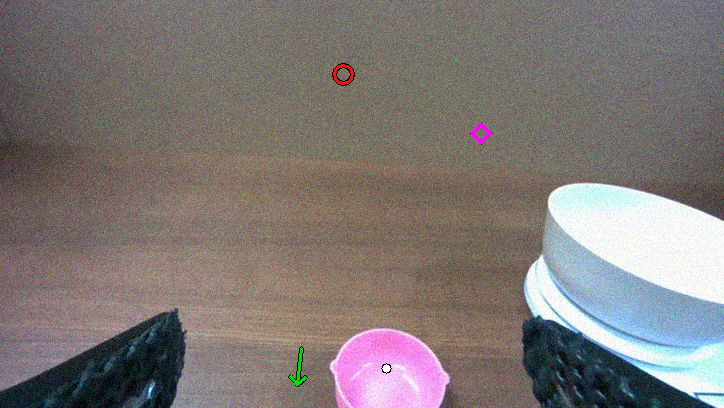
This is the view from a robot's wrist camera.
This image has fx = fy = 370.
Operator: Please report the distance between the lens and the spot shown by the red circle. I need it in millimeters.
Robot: 552 millimeters
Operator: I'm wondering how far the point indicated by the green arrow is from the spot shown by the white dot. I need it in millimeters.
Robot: 66 millimeters
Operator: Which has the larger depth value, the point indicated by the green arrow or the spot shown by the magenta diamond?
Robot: the spot shown by the magenta diamond
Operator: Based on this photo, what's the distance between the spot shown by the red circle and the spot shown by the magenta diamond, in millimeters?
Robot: 245 millimeters
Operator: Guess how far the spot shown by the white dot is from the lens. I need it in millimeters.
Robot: 273 millimeters
